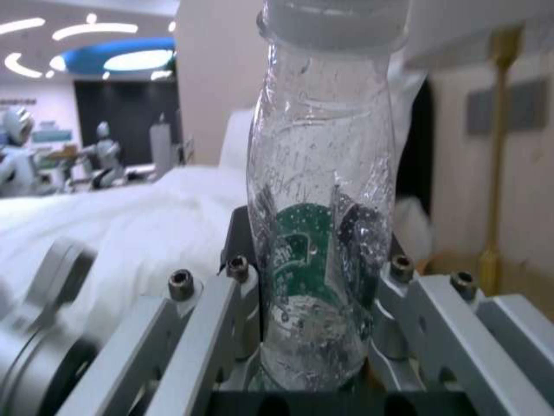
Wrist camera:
> What distance is there between the point at (486, 100) and the point at (164, 249)? (in cm)
84.5 cm
> What distance is there between the point at (474, 151) and the point at (506, 284)? (in cm)
35.3 cm
> What distance is there between the point at (437, 36) and the point at (517, 257)? (in cm)
55.3 cm
> Tell me the distance from the viewpoint to the point at (517, 257). (in cm)
71.4 cm
> Given the point at (506, 284) and the point at (486, 100), return the one closer to the camera.
The point at (506, 284)
